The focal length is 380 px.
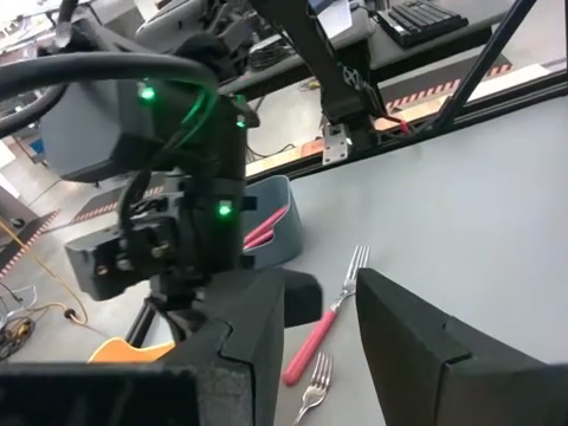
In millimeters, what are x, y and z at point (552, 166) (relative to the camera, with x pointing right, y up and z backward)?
(348, 61, -491)

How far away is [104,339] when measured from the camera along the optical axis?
6.781 ft

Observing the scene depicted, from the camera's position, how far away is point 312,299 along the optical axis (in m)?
0.206

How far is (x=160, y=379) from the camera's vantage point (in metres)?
0.034

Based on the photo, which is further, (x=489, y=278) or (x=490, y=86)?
(x=490, y=86)

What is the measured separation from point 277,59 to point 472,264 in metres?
0.832

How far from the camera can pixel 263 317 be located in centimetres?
7.3

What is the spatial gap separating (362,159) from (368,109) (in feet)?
0.297

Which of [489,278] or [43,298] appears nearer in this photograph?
[489,278]

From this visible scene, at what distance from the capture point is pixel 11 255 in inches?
145.25

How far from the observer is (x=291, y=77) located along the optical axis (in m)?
1.029

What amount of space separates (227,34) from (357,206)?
1.346 feet

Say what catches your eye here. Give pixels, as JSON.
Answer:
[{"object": "red-handled fork", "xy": [329, 314]}]

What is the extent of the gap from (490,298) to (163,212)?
0.327 meters

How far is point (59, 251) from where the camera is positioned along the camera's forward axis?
3.333m

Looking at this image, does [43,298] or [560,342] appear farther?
[43,298]

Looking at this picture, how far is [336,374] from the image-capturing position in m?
0.384

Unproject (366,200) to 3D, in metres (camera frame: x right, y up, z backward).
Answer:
(0.129, 0.020, -0.604)
